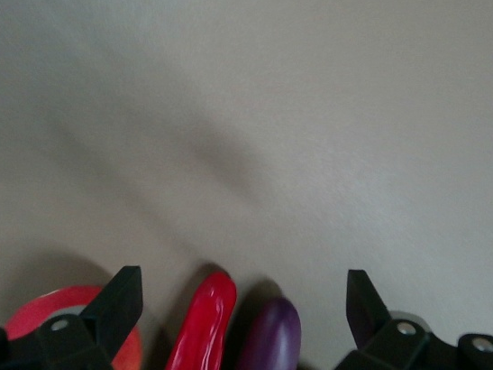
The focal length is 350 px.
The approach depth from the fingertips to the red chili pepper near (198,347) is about 3.3 centimeters.
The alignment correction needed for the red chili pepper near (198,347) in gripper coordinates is 2.9 centimeters left and 5.2 centimeters down.
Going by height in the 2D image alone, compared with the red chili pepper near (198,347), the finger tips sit higher.
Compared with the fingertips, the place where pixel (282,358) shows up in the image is lower.
